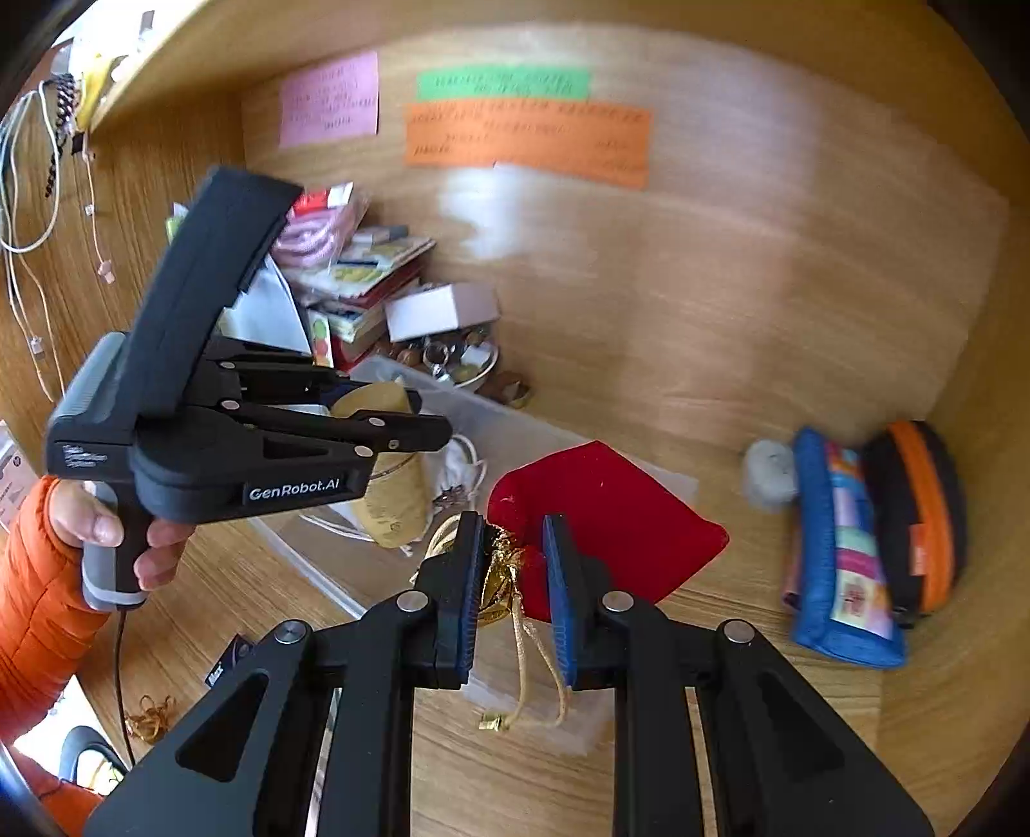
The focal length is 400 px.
What size is the small box at pixel column 463, row 303 along its longest edge? In millimetres, please. -> 96
Say the depth of the small box at pixel column 463, row 303. In millimetres, please. -> 298
Let's figure out how wide the small box at pixel column 463, row 303 is. In millimetres, please. -> 35
